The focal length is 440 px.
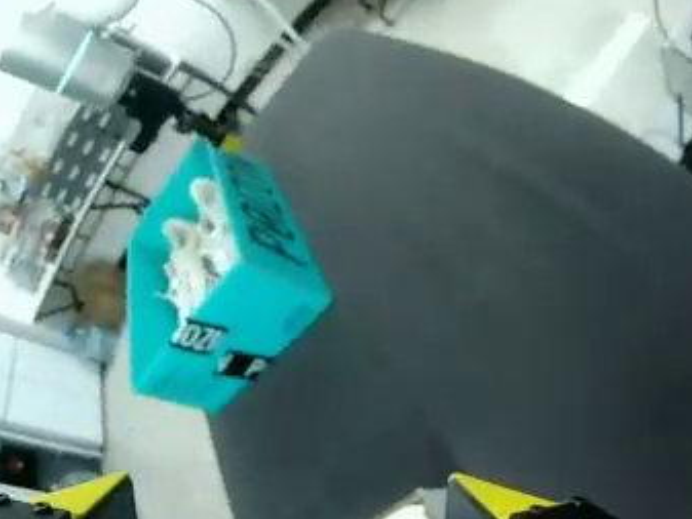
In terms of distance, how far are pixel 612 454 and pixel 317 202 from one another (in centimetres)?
55.4

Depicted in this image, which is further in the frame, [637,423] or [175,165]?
[175,165]

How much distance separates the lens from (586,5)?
1.427m

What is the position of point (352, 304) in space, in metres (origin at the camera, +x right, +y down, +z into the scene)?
(0.008, 0.058, 0.558)

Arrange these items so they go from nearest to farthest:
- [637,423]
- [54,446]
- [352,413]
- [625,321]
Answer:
[637,423] < [625,321] < [352,413] < [54,446]

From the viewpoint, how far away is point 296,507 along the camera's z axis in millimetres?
470

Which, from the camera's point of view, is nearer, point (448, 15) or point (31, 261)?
point (448, 15)

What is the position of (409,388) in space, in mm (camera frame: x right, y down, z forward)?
(71, 137, 450)

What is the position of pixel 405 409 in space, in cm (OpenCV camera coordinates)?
(6.6, 15.8, 44.2)

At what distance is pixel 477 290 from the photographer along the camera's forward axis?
1.469 ft

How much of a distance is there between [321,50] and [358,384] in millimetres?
789

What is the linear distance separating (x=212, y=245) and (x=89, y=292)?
299.8cm

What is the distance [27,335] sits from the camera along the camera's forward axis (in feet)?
8.875

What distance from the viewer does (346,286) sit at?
581 millimetres

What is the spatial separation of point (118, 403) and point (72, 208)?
146.0 cm

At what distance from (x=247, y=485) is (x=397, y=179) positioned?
481mm

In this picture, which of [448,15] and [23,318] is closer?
[448,15]

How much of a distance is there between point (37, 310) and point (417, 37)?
329.4cm

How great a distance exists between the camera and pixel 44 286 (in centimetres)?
280.1

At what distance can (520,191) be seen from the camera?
0.460m

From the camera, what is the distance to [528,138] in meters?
0.478

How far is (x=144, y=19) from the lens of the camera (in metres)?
2.440

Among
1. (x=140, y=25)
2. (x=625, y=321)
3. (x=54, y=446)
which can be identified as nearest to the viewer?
(x=625, y=321)
